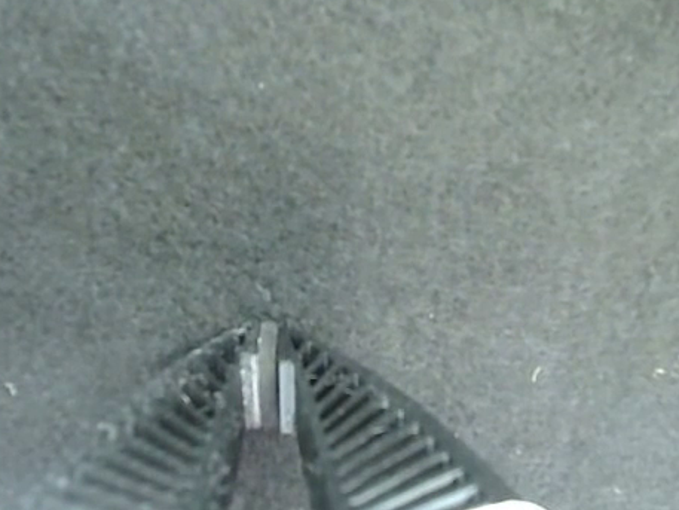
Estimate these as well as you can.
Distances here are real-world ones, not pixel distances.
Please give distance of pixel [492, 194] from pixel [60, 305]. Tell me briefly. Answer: The Euclidean distance from pixel [492, 194] to pixel [60, 305] measures 0.085 m.
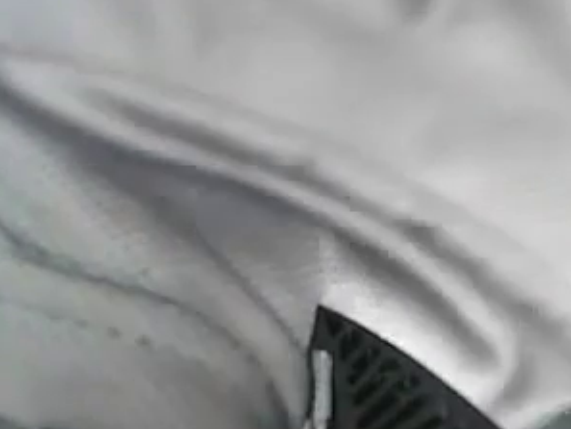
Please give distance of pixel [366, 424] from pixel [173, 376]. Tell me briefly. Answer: The Euclidean distance from pixel [366, 424] to pixel [173, 376] measures 0.027 m.
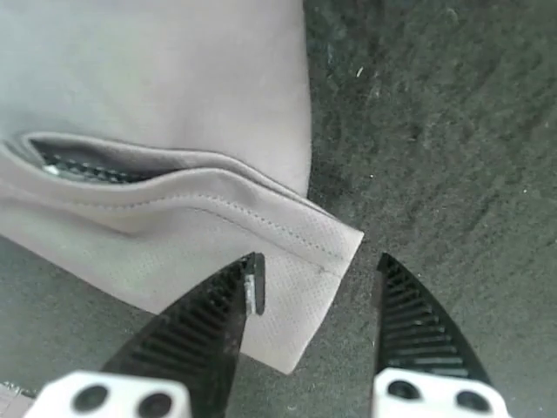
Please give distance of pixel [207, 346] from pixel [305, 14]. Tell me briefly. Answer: The Euclidean distance from pixel [207, 346] to pixel [305, 14] measures 0.102 m.
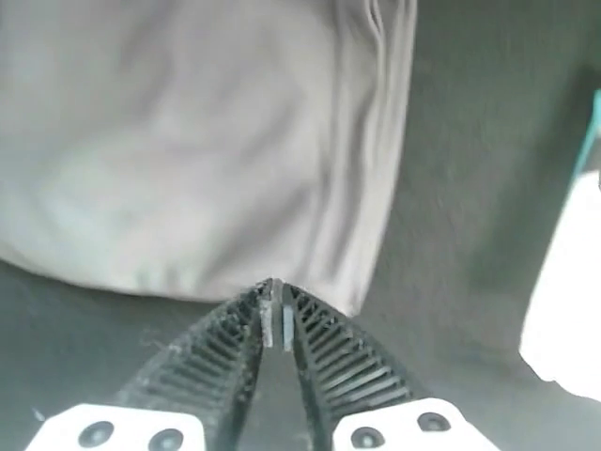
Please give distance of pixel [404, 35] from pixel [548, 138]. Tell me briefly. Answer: The Euclidean distance from pixel [404, 35] to pixel [548, 138] measures 0.086 m.
